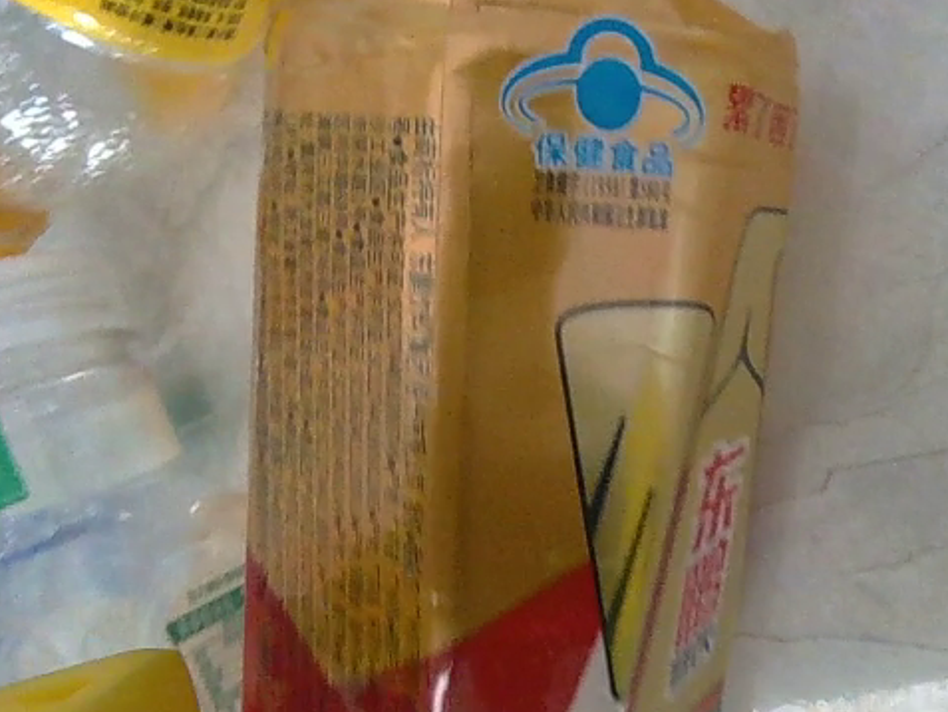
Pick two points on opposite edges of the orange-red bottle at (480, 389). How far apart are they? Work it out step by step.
Physical size ≈ 6.2 cm
Edges: (256, 382), (764, 399)
Size in pixels = √((764 - 256)² + (399 - 382)²) = 508 px
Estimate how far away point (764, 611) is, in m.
0.14
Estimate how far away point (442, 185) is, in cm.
7.3
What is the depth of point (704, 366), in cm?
8.4
